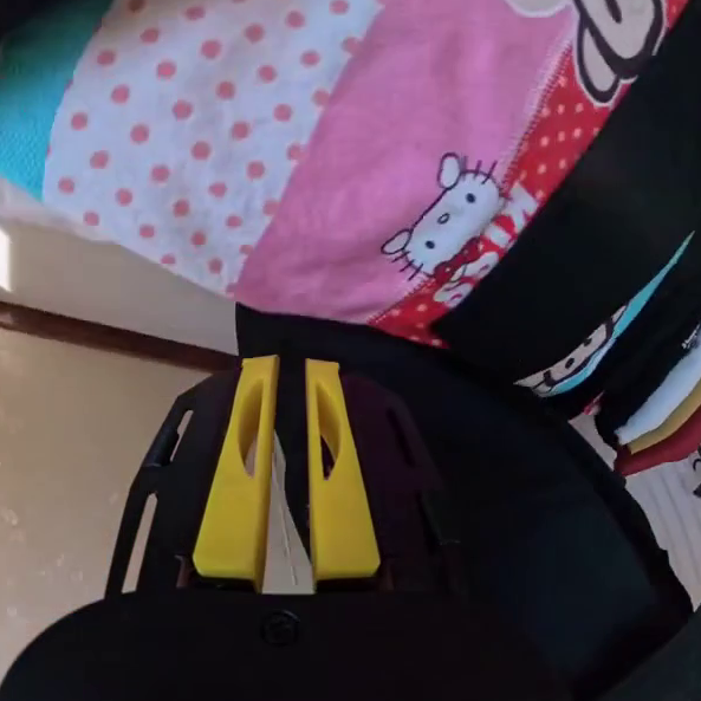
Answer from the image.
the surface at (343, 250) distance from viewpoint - 20.5 cm
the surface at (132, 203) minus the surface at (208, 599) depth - 9.2 cm
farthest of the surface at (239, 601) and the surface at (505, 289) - the surface at (505, 289)
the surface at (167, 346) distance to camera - 102.3 cm
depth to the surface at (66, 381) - 72.4 cm
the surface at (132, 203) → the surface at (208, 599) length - 17.3 cm
